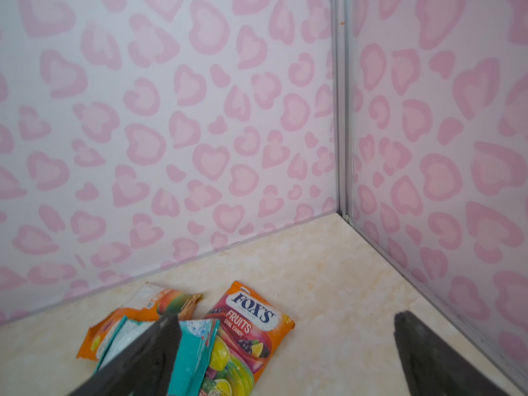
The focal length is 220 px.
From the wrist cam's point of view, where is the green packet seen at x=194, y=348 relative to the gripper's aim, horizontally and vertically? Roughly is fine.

Left: 115 mm / down: 200 mm

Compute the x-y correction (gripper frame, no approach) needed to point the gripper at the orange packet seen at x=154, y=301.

Left: 215 mm / down: 220 mm

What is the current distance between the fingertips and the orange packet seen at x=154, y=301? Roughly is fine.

366 mm

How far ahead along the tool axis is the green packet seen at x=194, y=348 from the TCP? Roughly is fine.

112 mm

